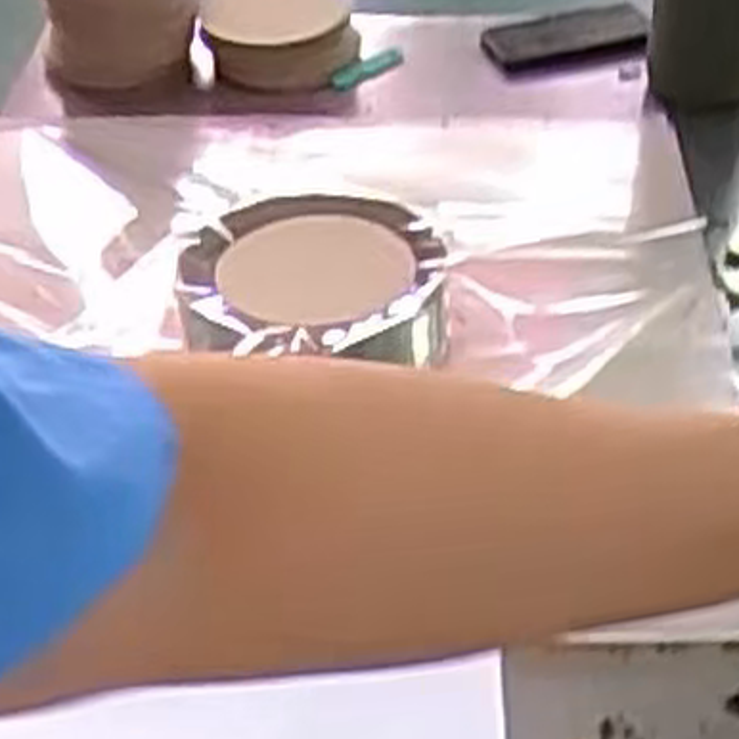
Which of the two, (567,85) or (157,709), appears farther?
(567,85)

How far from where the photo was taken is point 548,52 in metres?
1.526

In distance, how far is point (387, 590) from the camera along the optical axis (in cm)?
38.2

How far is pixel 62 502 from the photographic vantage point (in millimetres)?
275

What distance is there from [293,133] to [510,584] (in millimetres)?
948

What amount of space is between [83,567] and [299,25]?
1349 mm

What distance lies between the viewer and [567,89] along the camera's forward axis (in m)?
1.503

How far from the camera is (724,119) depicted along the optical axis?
144.7cm

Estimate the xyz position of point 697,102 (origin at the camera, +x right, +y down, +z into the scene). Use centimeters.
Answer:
(31.7, -25.7, 144.2)

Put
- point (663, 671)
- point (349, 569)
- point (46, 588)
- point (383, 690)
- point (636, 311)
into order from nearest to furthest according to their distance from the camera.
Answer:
point (46, 588) → point (349, 569) → point (383, 690) → point (663, 671) → point (636, 311)

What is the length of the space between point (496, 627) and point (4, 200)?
104.2 centimetres

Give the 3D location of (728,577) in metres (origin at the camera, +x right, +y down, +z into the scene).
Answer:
(0.104, 0.060, 0.428)

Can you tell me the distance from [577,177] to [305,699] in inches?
30.13

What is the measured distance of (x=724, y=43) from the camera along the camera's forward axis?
1.403m

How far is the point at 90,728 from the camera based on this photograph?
785 millimetres

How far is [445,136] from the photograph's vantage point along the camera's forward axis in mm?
1378

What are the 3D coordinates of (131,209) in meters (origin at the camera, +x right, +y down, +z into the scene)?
(-0.203, -0.136, 1.264)

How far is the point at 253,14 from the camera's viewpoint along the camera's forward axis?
157.8cm

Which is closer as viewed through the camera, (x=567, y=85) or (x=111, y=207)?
(x=111, y=207)

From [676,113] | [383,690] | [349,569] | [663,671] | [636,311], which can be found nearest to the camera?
[349,569]

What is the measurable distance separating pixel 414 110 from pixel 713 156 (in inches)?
11.76

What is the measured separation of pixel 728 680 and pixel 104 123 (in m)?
0.868

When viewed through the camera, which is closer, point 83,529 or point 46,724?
point 83,529
